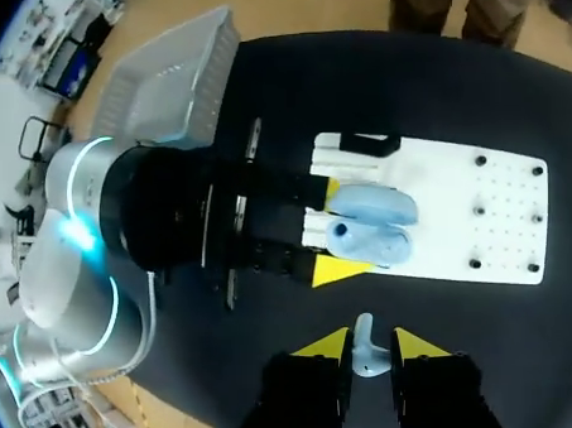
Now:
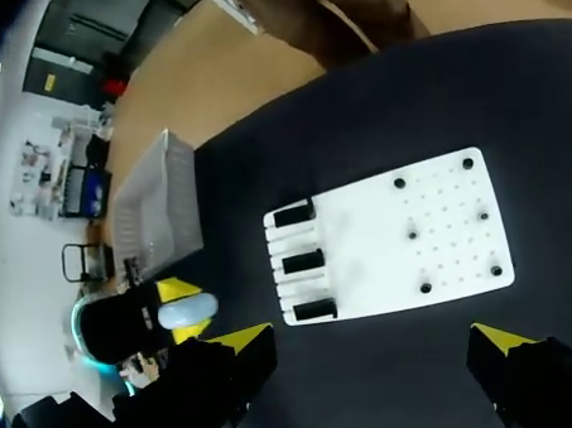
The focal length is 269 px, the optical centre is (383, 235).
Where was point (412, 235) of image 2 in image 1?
[477, 211]
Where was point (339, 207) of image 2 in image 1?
[414, 157]
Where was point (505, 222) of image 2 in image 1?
[548, 233]
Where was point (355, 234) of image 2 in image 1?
[422, 189]
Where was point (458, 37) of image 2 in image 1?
[551, 70]
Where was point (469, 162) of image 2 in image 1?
[539, 170]
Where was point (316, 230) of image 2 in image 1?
[380, 170]
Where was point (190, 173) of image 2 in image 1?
[229, 61]
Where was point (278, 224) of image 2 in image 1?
[341, 147]
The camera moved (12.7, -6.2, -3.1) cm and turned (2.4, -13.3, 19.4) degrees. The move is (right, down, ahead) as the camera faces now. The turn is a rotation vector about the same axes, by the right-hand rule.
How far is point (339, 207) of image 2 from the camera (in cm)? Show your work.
Same point in image 1: (414, 157)
Lens distortion: small
Corrected for the turn = (414, 157) rotated by (-2.4, 13.3, -19.4) degrees = (451, 149)
Disparity in x = 451 - 339 = 112 px
Pixels from centre = 451 - 383 = 68 px
Depth = (focal length × move right - pixels from centre × move ahead) / disparity = (269 × 12.7 - 68 × (-3.1)) / 112 = (3416.3 - (-210.8)) / 112 = 3627.1 / 112 = 32.4 cm
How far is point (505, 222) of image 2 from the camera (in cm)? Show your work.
Same point in image 1: (548, 233)
Lens distortion: too large to triangulate
Depth by eye ≈ 27.8 cm
